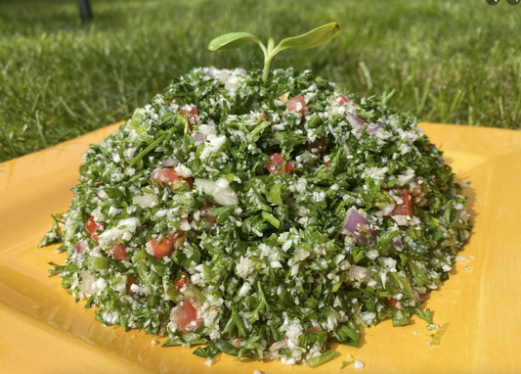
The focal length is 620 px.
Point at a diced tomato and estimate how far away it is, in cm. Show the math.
Position in the image: (167, 244)
Endpoints: (153, 252), (185, 236)
Span in pixels = sqrt((185 - 153)**2 + (252 - 236)**2) = 36 px
Actual span ~ 1.4 cm
Distance = focal length * actual span / span in pixels = 620 * 1.4 / 36 = 24.1 cm
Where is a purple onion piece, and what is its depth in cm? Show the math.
Position in the image: (360, 227)
Endpoints: (347, 212), (374, 242)
Span in pixels = sqrt((374 - 347)**2 + (242 - 212)**2) = 40 px
Actual span ~ 1.5 cm
Distance = focal length * actual span / span in pixels = 620 * 1.5 / 40 = 23.2 cm
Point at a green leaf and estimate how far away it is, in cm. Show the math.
Position in the image: (309, 38)
Endpoints: (272, 52), (339, 28)
Span in pixels = sqrt((339 - 272)**2 + (52 - 28)**2) = 71 px
Actual span ~ 3.0 cm
Distance = focal length * actual span / span in pixels = 620 * 3.0 / 71 = 26.2 cm
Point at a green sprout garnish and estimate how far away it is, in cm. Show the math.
Position in the image: (282, 45)
Endpoints: (209, 49), (337, 33)
Span in pixels = sqrt((337 - 209)**2 + (49 - 33)**2) = 129 px
Actual span ~ 5.4 cm
Distance = focal length * actual span / span in pixels = 620 * 5.4 / 129 = 26.0 cm
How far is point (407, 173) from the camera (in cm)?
25.9
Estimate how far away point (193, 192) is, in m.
0.25
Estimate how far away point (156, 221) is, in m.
0.25
